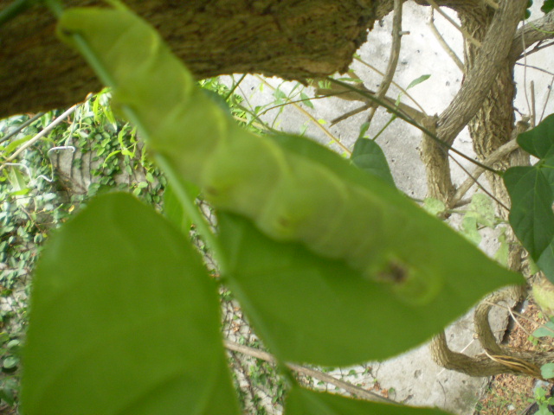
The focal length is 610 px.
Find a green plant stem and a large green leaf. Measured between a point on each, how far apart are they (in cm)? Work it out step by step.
Green plant stem: pixel (412, 123), depth ~ 26.9 cm
Large green leaf: pixel (344, 297), depth ~ 15.2 cm
Difference in the image plane ~ 7.3 cm
Depth difference = 26.9 - 15.2 = 11.7 cm
Straight-line distance = sqrt(difference in the image plane**2 + depth difference**2) = sqrt(7.3**2 + 11.7**2) = 13.8 cm
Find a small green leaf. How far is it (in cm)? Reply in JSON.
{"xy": [177, 207], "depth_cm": 20.7}
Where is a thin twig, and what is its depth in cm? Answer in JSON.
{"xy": [309, 373], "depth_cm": 34.0}
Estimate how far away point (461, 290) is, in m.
0.147
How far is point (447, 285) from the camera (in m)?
0.148
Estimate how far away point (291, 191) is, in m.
0.149
